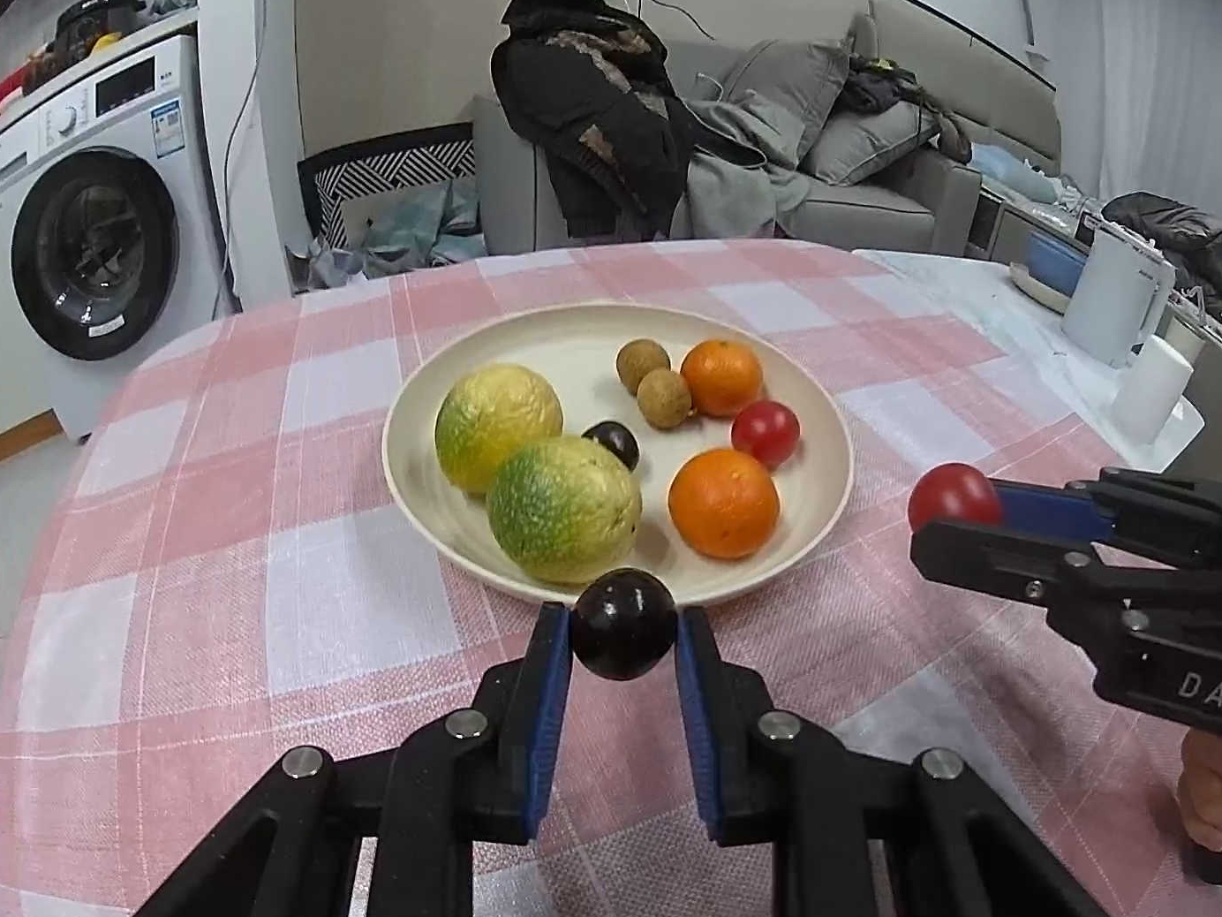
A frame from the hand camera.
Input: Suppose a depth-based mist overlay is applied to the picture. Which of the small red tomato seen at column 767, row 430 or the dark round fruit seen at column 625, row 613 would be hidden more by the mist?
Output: the small red tomato
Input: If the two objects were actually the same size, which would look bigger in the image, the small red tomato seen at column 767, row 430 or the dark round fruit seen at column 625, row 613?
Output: the dark round fruit
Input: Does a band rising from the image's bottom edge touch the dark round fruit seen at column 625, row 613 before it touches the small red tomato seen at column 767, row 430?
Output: yes
